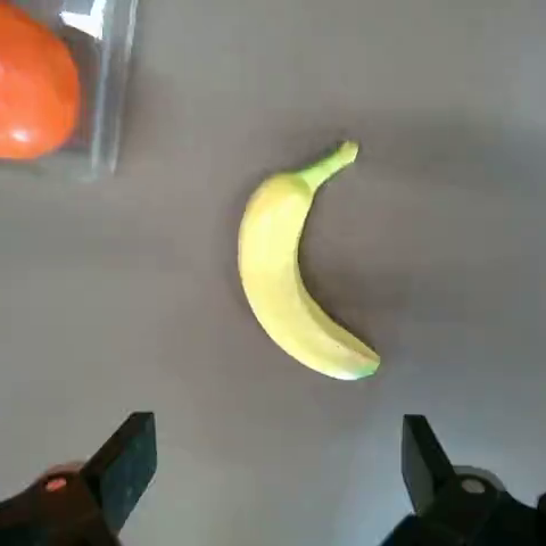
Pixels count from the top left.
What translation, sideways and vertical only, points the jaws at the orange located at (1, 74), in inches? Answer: Left 5.3 inches; up 5.5 inches.
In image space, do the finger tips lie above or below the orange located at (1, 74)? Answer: Below.
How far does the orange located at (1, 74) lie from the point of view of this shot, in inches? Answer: 8.0 inches.
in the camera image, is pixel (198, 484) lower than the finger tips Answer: Yes.
